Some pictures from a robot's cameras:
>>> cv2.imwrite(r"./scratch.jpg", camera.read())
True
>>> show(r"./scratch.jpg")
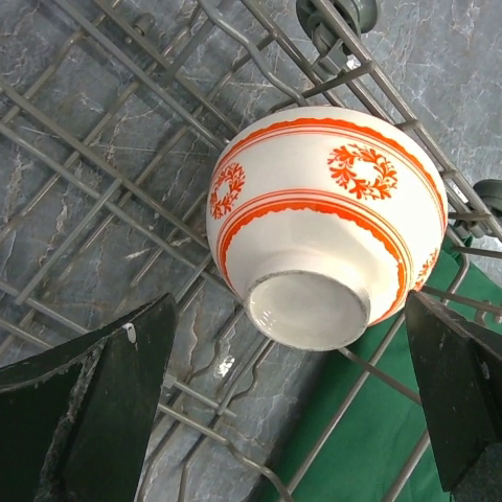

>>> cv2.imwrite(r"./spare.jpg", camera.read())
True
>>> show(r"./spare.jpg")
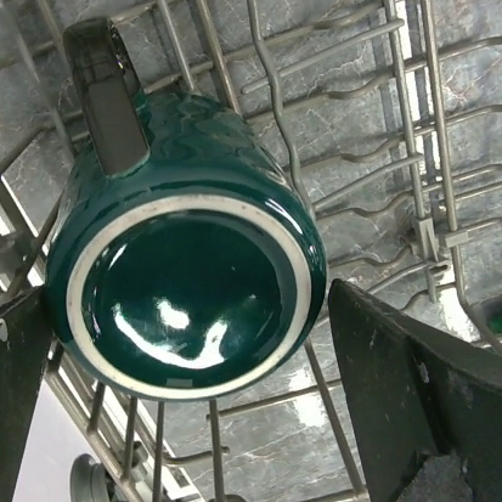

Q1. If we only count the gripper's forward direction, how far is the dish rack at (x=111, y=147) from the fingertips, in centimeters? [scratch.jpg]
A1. 8.6

